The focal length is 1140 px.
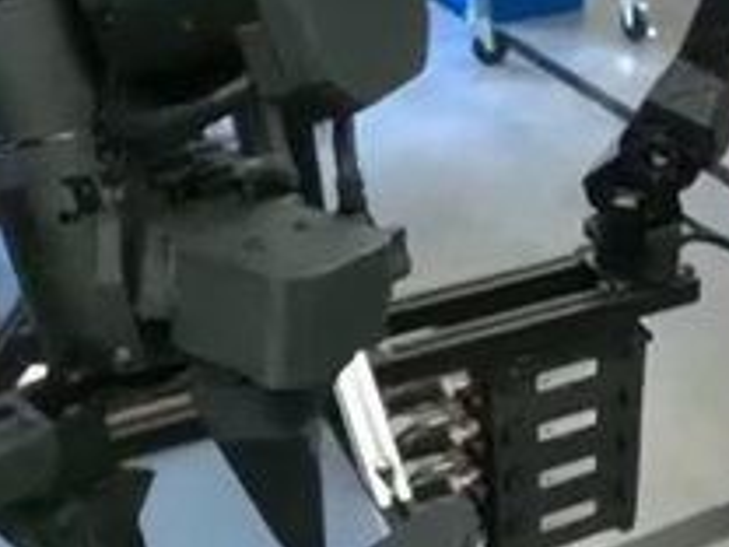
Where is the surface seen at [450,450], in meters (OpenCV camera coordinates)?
(0.061, 0.124, 0.788)

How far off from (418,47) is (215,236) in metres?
0.08

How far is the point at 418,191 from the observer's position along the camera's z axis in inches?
110.87

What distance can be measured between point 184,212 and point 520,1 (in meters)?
3.55

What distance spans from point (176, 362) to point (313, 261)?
0.183 ft

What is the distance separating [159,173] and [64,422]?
2.88 inches

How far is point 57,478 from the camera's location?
320mm

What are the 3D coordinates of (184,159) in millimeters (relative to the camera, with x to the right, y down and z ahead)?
(-49, -31, 332)

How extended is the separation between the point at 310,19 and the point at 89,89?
7.3 cm

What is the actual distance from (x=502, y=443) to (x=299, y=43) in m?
0.54

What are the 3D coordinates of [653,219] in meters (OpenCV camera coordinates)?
(0.198, -0.038, 0.765)

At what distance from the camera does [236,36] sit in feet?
0.99

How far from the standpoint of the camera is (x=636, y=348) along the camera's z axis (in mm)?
796

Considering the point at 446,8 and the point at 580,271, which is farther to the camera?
the point at 446,8

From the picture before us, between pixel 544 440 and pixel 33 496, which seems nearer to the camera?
pixel 33 496

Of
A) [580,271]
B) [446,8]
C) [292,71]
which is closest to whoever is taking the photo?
[292,71]

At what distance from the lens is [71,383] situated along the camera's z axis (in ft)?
1.10

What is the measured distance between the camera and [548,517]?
0.83m

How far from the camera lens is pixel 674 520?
1.85 meters

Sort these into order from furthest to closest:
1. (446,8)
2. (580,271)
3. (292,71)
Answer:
(446,8), (580,271), (292,71)

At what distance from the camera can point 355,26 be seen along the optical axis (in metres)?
0.30

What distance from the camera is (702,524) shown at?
6.003ft

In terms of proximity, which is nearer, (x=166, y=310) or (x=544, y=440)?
(x=166, y=310)
